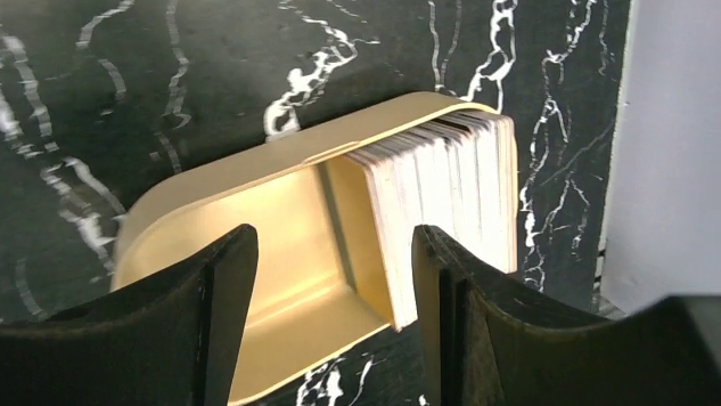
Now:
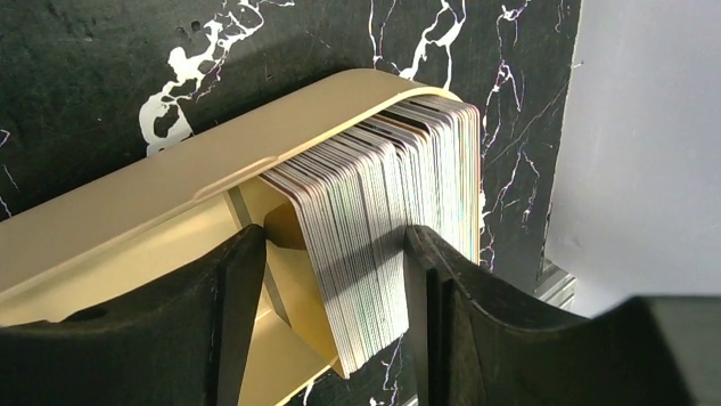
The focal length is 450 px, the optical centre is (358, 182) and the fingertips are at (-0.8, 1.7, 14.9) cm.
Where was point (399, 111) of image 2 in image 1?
[451, 119]
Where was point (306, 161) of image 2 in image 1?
[378, 147]
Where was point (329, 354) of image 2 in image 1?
[386, 310]
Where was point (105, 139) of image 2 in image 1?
[242, 128]
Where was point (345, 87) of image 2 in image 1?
[411, 101]
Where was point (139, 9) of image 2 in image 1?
[275, 42]
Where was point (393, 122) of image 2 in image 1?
[445, 126]
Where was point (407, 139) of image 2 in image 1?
[454, 137]
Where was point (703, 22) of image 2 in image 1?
out of view
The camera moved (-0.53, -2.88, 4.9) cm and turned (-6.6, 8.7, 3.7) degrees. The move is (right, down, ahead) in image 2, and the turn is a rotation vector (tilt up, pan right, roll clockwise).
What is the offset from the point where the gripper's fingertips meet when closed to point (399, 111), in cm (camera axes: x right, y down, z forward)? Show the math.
Match in image 1: (451, 119)
Lens distortion: small
Corrected for the turn = (451, 119) rotated by (6.6, -8.7, -3.7) degrees = (377, 63)
Disparity in y = 63 - 111 = -48 px
Pixels from centre = 63 - 182 = -119 px
Depth = (focal length * move down - pixels from centre * move ahead) / disparity = (450 * (-2.88) - (-119) * 4.9) / (-48) = (-1296 - (-583.1)) / (-48) = -712.9 / (-48) = 14.9 cm
Right of the camera = (x - centre x) * depth / focal length = (399 - 358) * 14.9 / 450 = 1.4 cm
Down from the camera = (y - centre y) * depth / focal length = (111 - 182) * 14.9 / 450 = -2.4 cm
Offset = (right, down, depth) - fingertips = (1.4, -2.4, 14.9) - (-0.8, 1.7, 14.9) = (2.2, -4.1, 0.0) cm
Is that point where the fingertips would close? no
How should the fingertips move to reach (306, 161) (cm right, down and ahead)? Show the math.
Match in image 1: (378, 147)
Lens distortion: small
Corrected for the turn = (378, 147) rotated by (6.6, -8.7, -3.7) degrees = (305, 95)
Disparity in y = 95 - 161 = -66 px
Pixels from centre = 95 - 182 = -87 px
Depth = (focal length * move down - pixels from centre * move ahead) / disparity = (450 * (-2.88) - (-87) * 4.9) / (-66) = (-1296 - (-426.3)) / (-66) = -869.7 / (-66) = 13.2 cm
Right of the camera = (x - centre x) * depth / focal length = (306 - 358) * 13.2 / 450 = -1.5 cm
Down from the camera = (y - centre y) * depth / focal length = (161 - 182) * 13.2 / 450 = -0.6 cm
Offset = (right, down, depth) - fingertips = (-1.5, -0.6, 13.2) - (-0.8, 1.7, 14.9) = (-0.7, -2.3, -1.7) cm
Is that point where the fingertips would close? no
